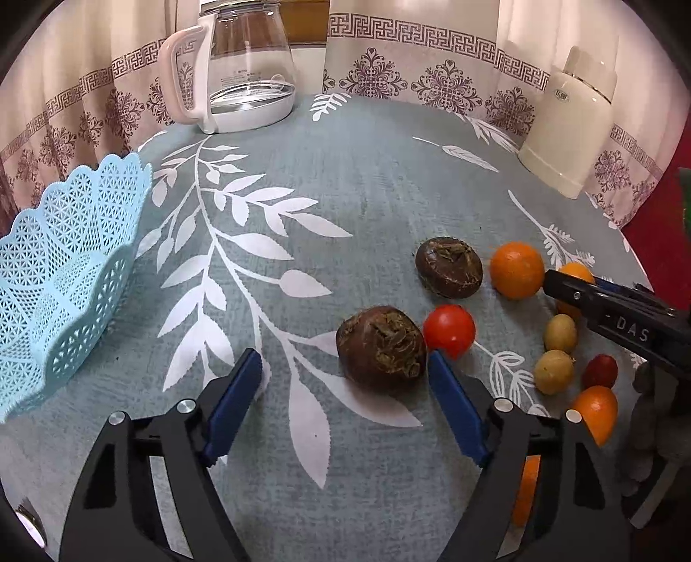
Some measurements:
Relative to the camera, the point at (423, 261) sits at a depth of 14.9 cm.
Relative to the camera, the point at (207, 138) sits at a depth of 27.1 cm.
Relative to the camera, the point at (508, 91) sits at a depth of 38.7 cm.
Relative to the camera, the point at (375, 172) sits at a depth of 22.6 cm.
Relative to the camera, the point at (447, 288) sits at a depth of 14.3 cm.
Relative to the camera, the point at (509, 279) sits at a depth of 14.1 cm.
